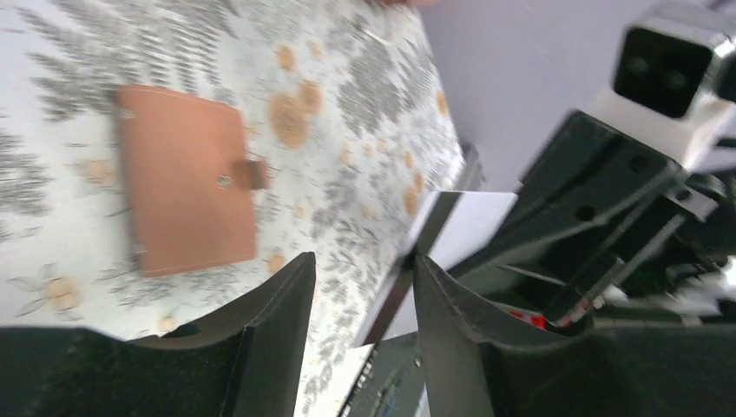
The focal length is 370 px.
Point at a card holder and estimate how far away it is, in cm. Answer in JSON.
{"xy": [195, 178], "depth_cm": 22.1}
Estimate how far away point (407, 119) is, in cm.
50.4
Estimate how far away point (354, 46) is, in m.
0.414
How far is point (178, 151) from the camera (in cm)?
21.4
